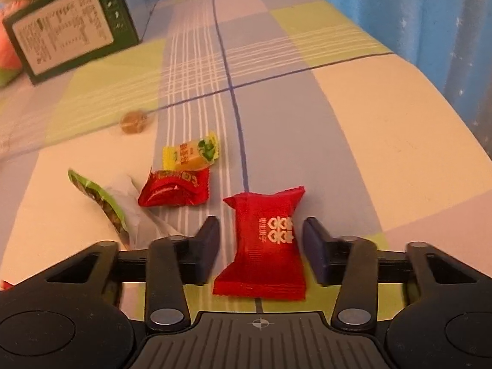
Measured end to end, the yellow-green candy at [190, 153] is approximately 0.046 metres.
The red snack packet at [263, 249] and the red sachet at [175, 188] sit about 0.078 metres from each other.
